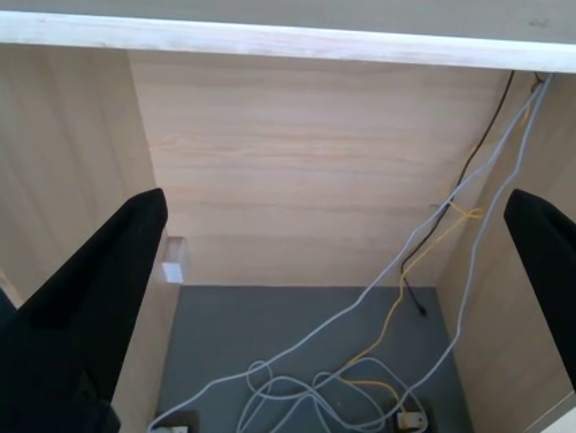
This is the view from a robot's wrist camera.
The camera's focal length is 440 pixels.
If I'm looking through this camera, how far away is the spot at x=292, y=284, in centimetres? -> 125.4 cm
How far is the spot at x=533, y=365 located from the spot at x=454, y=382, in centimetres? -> 31.6 cm
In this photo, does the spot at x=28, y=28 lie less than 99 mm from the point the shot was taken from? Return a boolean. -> false
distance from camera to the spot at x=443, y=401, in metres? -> 1.076 m
